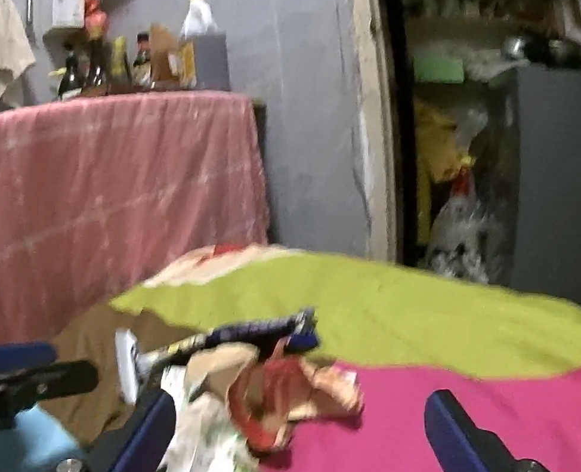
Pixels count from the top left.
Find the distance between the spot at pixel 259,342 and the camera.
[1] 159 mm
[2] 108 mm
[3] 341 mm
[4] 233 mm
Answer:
[4] 233 mm
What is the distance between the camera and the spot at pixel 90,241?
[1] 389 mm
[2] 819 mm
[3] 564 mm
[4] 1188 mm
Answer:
[1] 389 mm
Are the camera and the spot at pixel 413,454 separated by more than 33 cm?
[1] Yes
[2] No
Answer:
[2] No
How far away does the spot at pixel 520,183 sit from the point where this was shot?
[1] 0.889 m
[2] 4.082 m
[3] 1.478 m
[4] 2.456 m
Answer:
[1] 0.889 m
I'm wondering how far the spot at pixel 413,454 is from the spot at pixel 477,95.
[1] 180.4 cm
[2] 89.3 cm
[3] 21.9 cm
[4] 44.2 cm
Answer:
[1] 180.4 cm
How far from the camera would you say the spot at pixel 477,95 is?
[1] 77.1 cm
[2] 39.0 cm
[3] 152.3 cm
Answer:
[3] 152.3 cm
